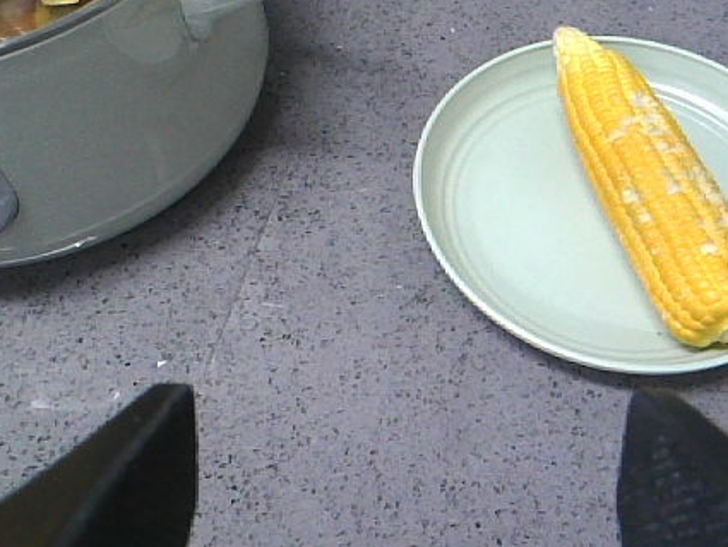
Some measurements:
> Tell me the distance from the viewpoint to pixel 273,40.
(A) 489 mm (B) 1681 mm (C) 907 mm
A
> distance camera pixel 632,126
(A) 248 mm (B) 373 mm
B
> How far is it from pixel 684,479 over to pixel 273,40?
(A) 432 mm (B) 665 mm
A
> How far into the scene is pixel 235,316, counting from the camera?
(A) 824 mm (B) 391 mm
B
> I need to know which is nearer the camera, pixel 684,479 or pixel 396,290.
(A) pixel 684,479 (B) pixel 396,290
A
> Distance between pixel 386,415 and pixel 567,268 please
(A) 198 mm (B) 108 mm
B
